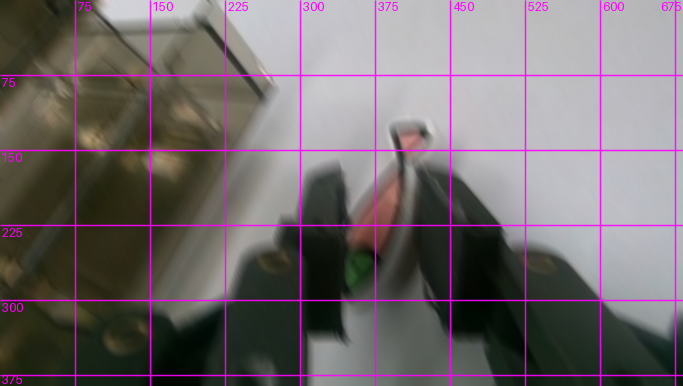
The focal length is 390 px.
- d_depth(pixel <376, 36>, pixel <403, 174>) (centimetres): 6
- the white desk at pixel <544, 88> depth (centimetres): 12
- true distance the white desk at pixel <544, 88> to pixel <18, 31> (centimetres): 15
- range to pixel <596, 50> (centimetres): 11
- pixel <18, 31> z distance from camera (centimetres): 11
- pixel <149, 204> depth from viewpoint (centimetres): 9
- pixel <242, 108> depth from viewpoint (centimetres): 11
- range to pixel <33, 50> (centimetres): 11
